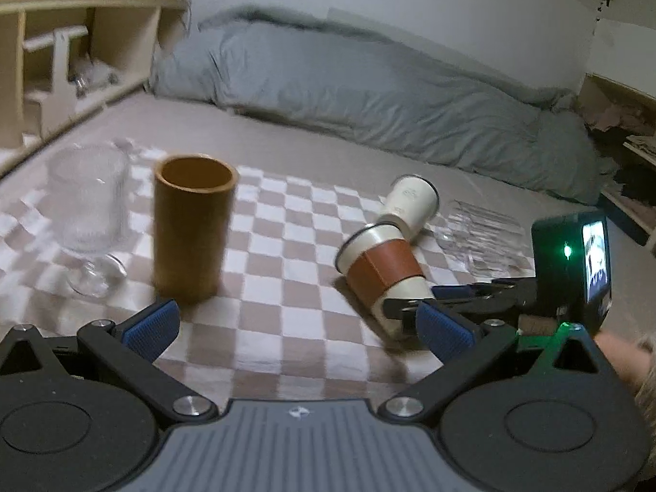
Query: Does the tall bamboo tumbler have to shift right or left so it's in the horizontal middle of the photo?
Options: right | left
Result: right
Query: Is the plain cream cup farther from the camera than the brown-and-white checkered cloth at 278,327? Answer farther if so, closer if not.
Options: closer | farther
Result: farther
Query: How do I get the brown-and-white checkered cloth at 278,327 to the location of the tall bamboo tumbler at 194,232? Answer in camera directions: left/right, up/down, forward/back.
Options: 6 centimeters to the left; 9 centimeters up; 4 centimeters back | 6 centimeters to the right; 9 centimeters down; 4 centimeters back | 6 centimeters to the left; 9 centimeters down; 4 centimeters back | 6 centimeters to the right; 9 centimeters up; 4 centimeters back
Result: 6 centimeters to the left; 9 centimeters up; 4 centimeters back
Query: In this photo, would you say the brown-and-white checkered cloth at 278,327 is down or up from the plain cream cup?
Options: down | up
Result: down
Query: For a robot that picked up the tall bamboo tumbler, which way would it carry it to reach the plain cream cup, left or right in the frame?
Options: right | left
Result: right
